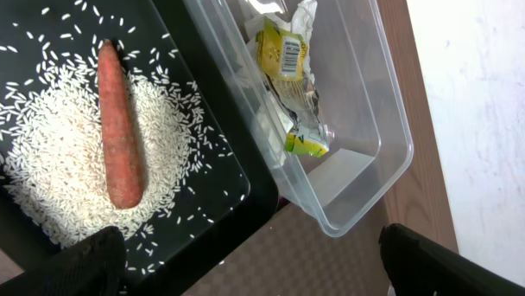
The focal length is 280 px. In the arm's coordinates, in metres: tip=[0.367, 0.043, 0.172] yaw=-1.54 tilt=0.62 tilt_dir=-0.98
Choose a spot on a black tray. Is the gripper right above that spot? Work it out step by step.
Black tray: pixel (13, 4)
Spot straight below the gripper: (145, 153)
Offset right in the picture ≈ -0.082 m
Offset up in the picture ≈ 0.110 m
Picture right, in the arm's axes = (cos(yaw), sin(yaw)) = (cos(-1.54), sin(-1.54)) = (0.031, -1.000)
Picture up, in the arm's axes = (-sin(yaw), cos(yaw)) = (1.000, 0.031)
Move = offset right * picture right + offset up * picture up = -0.082 * (0.031, -1.000) + 0.110 * (1.000, 0.031) = (0.107, 0.085) m
Goal = tip + move = (0.367, 0.043) + (0.107, 0.085) = (0.474, 0.128) m
Distance to move = sqrt(0.107^2 + 0.085^2) = 0.137 m
Lined up (within 0.02 m)? 0.137 >= 0.02, so no
